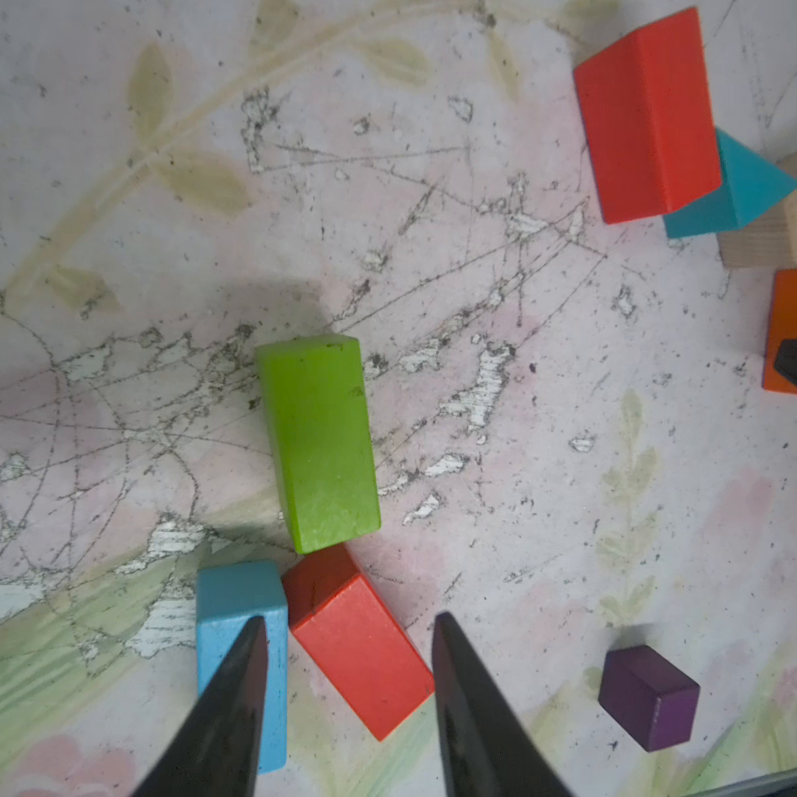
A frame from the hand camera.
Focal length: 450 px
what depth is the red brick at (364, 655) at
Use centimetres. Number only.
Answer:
15.5
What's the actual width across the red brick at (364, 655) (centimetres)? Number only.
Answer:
2.9
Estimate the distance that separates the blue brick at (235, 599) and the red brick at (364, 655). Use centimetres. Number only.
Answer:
4.9
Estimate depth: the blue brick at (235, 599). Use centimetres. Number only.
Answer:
14.6
